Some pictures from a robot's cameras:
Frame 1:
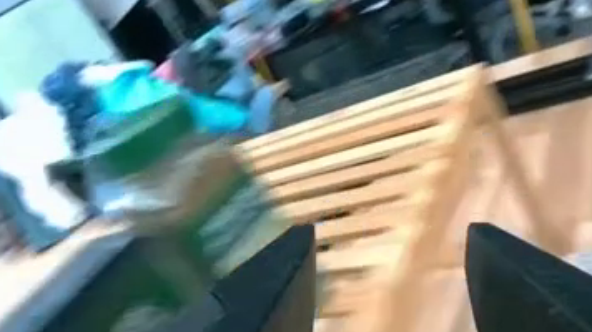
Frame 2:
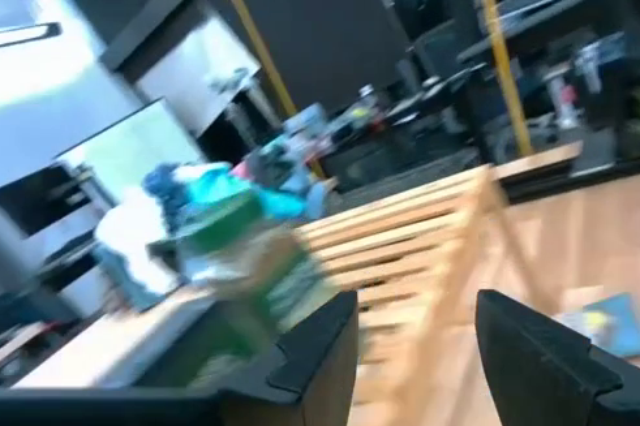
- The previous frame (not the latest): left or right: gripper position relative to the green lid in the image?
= right
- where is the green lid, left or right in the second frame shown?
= left
